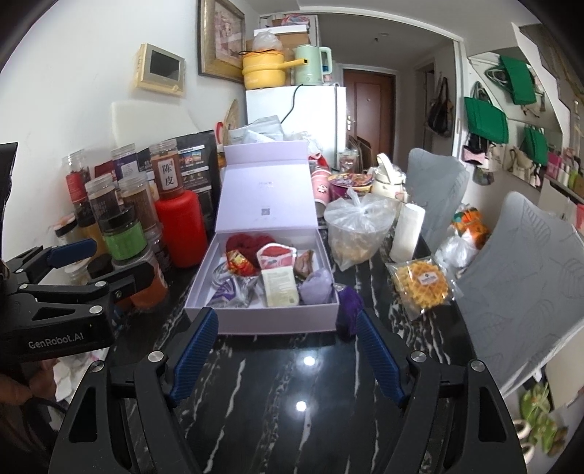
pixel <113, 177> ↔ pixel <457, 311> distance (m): 0.786
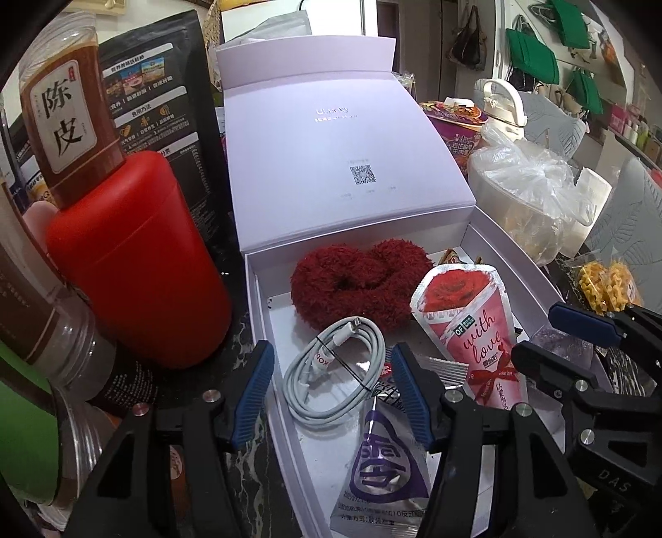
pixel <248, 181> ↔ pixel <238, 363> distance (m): 0.149
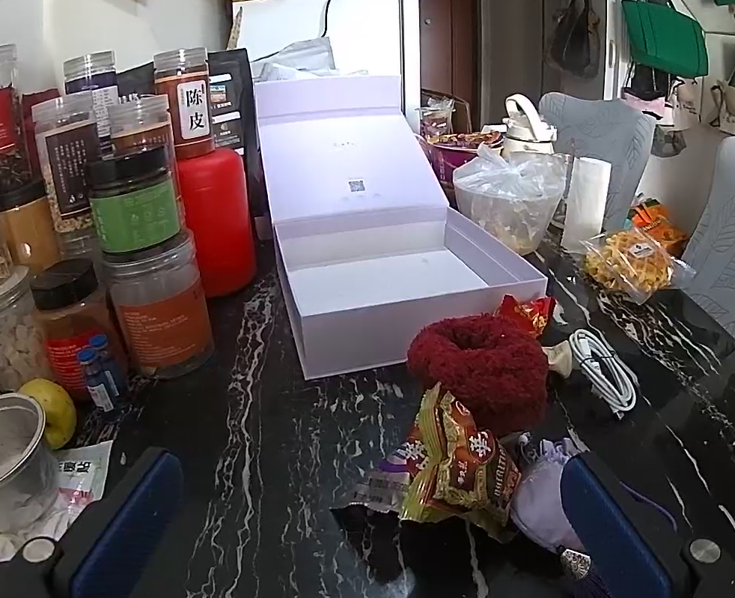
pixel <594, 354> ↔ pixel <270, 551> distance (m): 0.290
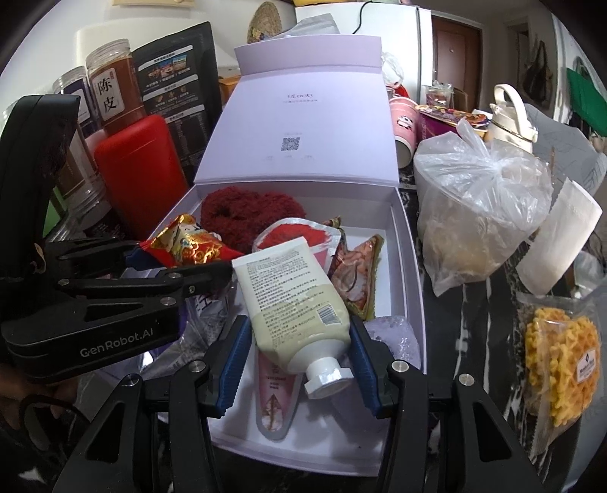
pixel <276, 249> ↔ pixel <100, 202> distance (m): 0.228
